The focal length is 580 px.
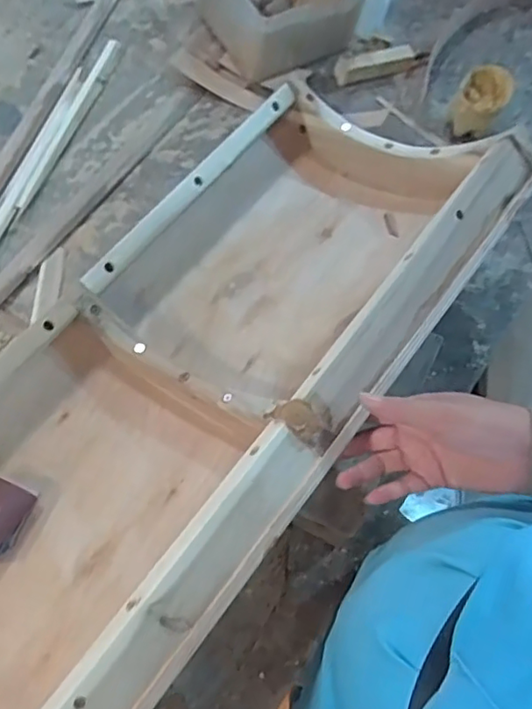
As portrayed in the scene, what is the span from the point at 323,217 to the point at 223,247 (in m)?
0.114

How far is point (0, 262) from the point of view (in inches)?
23.48

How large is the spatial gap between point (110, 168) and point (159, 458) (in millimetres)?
359

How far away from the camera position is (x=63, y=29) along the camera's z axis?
0.762 m

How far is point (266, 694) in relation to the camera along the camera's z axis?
1.477 feet

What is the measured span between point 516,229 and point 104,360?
1.584 feet

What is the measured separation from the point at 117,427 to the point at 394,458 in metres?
0.248

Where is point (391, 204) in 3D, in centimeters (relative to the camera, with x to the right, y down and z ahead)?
(13.1, -15.6, 67.4)

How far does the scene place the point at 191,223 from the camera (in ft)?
2.111

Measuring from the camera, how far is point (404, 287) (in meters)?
0.480

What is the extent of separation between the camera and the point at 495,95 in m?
0.740

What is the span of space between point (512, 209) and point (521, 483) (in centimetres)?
27.1

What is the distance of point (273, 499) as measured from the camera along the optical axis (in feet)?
1.304

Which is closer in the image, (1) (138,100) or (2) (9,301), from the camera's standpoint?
(2) (9,301)

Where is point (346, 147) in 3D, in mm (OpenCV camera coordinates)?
(83, -219, 680)

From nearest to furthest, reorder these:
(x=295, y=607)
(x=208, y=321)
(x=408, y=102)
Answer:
(x=295, y=607) < (x=208, y=321) < (x=408, y=102)

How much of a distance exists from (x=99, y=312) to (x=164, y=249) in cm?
13.2

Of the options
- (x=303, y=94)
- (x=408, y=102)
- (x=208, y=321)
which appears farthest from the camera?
(x=408, y=102)

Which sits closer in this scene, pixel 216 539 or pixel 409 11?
pixel 216 539

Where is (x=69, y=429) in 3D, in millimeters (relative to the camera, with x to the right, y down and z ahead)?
(-184, 73, 516)

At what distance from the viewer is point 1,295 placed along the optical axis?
0.582m

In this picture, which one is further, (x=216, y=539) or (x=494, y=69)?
(x=494, y=69)

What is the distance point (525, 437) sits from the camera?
1.253ft
